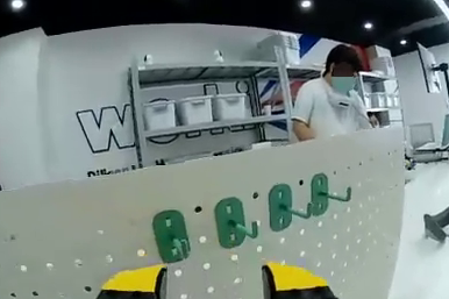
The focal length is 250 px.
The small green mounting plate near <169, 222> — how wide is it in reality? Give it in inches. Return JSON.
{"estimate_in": 1.0}
